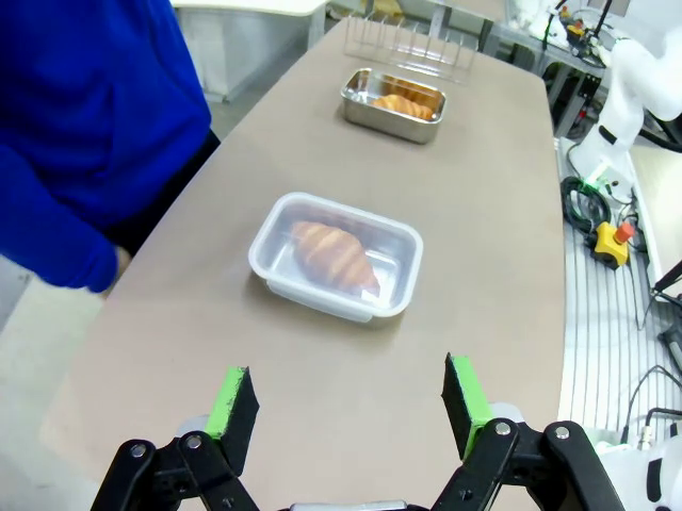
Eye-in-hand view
1. Let me know the depth of the lidded container located at (336, 256). Answer in cm. Roughly is fine.
47 centimeters.
2. Find the true width of the lidded container located at (336, 256). Answer in cm. Roughly is fine.
13 centimeters.
3. The table located at (501, 277) and the lidded container located at (336, 256): distance? Answer in cm. Roughly is fine.
24 centimeters.
4. Camera-wise, the table or the open container located at (392, 103), which is closer?
The table.
5. real length of the lidded container located at (336, 256)? Answer in cm. Roughly is fine.
20 centimeters.
